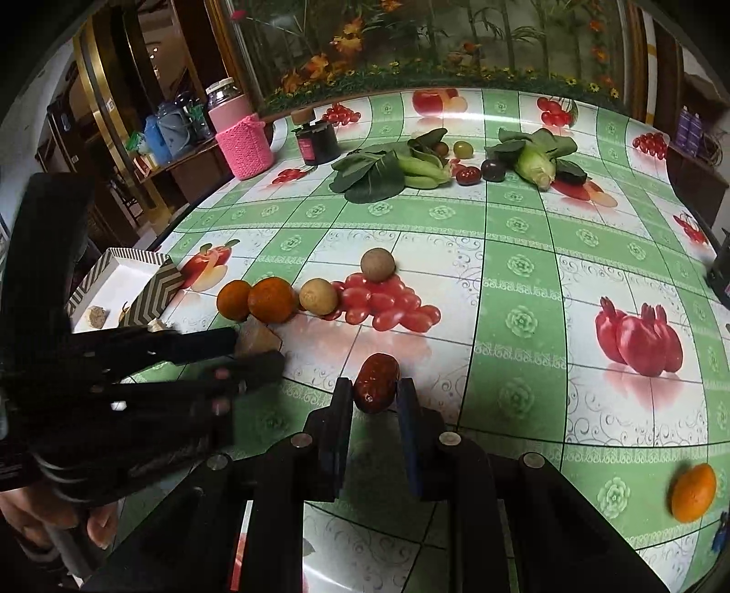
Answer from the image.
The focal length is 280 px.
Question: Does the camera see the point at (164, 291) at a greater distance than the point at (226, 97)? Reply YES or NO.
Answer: NO

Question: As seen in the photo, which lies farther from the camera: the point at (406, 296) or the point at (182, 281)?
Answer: The point at (182, 281)

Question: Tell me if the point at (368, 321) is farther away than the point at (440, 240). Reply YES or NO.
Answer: NO

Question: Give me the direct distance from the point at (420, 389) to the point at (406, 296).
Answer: 6.3 centimetres

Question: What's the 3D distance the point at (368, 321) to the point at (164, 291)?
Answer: 21.4 centimetres

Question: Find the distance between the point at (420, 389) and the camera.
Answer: 14.0 centimetres

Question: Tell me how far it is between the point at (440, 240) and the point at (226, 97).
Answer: 40.1 centimetres

